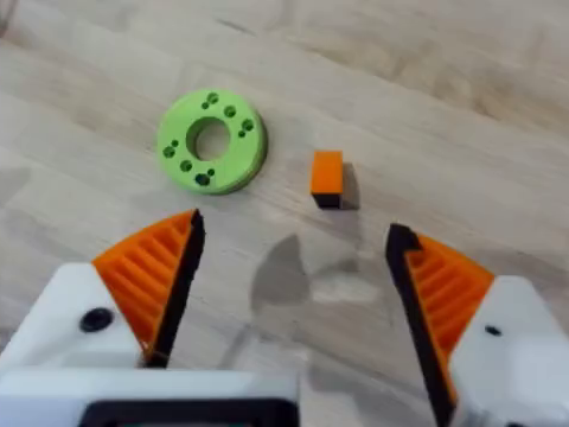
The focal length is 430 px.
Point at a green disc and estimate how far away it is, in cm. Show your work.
Location: (210, 177)
Edges: (158, 141), (266, 141)
Size in pixels = 266 − 158 = 108 px
True size ≈ 9.0 cm
Distance from the camera = focal length × true size / size in pixels = 430 × 9.0 / 108 = 35.8 cm
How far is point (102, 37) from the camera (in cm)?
39.9
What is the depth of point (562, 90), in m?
0.343
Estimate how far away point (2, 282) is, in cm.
38.1
